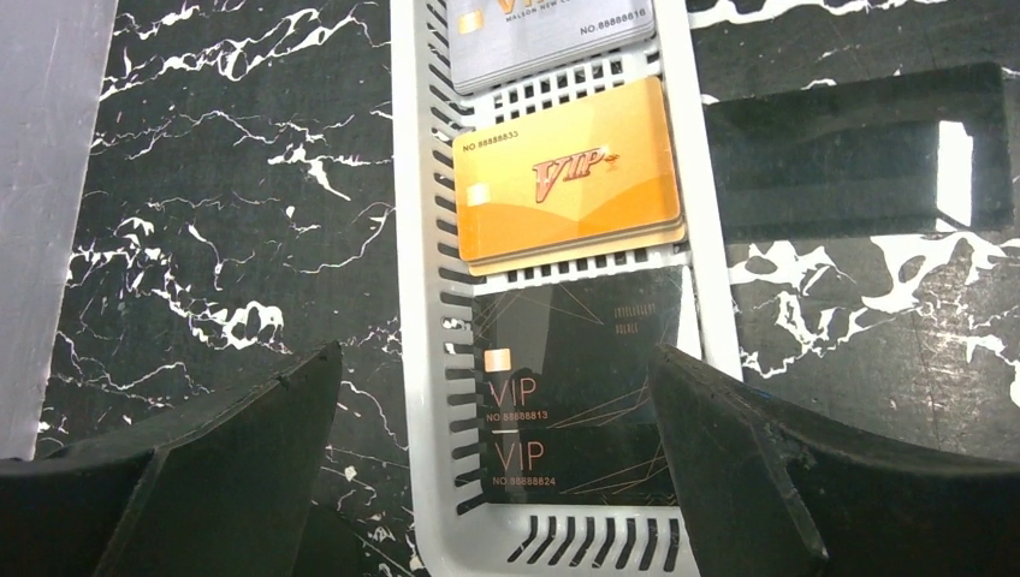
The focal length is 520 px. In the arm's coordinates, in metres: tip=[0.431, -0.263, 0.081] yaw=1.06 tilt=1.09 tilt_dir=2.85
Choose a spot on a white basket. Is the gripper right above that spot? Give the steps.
White basket: at (482, 537)
Where the gripper would land: (554, 362)
Offset right in the picture ≈ -0.024 m
Offset up in the picture ≈ -0.064 m
Picture right, in the arm's axes = (cos(yaw), sin(yaw)) = (cos(1.06), sin(1.06)) = (0.489, 0.872)
Picture up, in the arm's axes = (-sin(yaw), cos(yaw)) = (-0.872, 0.489)
Move = offset right · picture right + offset up · picture up = -0.024 · (0.489, 0.872) + (-0.064) · (-0.872, 0.489) = (0.044, -0.052) m
New position = tip + move = (0.431, -0.263) + (0.044, -0.052) = (0.475, -0.315) m
Distance to move = √(0.044² + (-0.052)²) = 0.068 m
Lined up (within 0.02 m)? 0.068 ≥ 0.02, so no
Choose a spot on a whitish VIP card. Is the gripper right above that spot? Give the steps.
Whitish VIP card: at (515, 36)
Where the gripper would land: (554, 362)
Offset right in the picture ≈ -0.009 m
Offset up in the picture ≈ 0.134 m
Picture right, in the arm's axes = (cos(yaw), sin(yaw)) = (cos(1.06), sin(1.06)) = (0.489, 0.872)
Picture up, in the arm's axes = (-sin(yaw), cos(yaw)) = (-0.872, 0.489)
Move = offset right · picture right + offset up · picture up = -0.009 · (0.489, 0.872) + 0.134 · (-0.872, 0.489) = (-0.121, 0.058) m
New position = tip + move = (0.431, -0.263) + (-0.121, 0.058) = (0.310, -0.205) m
Distance to move = √((-0.121)² + 0.058²) = 0.134 m
Lined up (within 0.02 m)? 0.134 ≥ 0.02, so no
